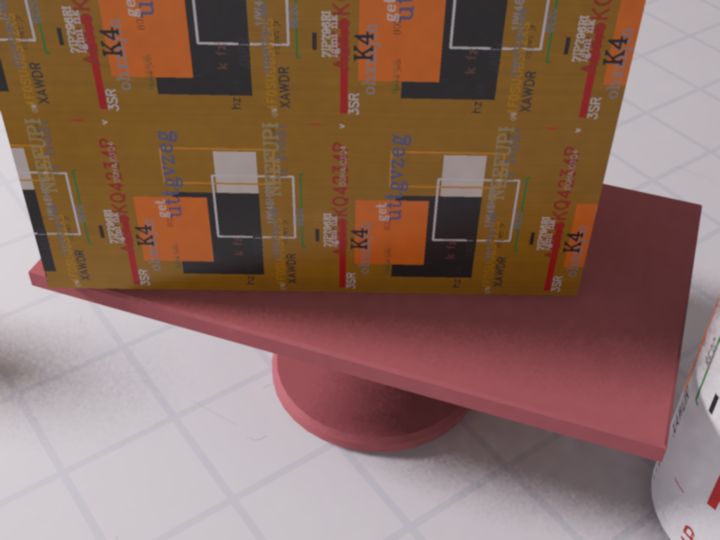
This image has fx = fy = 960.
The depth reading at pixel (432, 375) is 11.0 inches.
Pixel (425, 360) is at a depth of 11.2 inches.
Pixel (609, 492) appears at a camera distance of 13.2 inches.
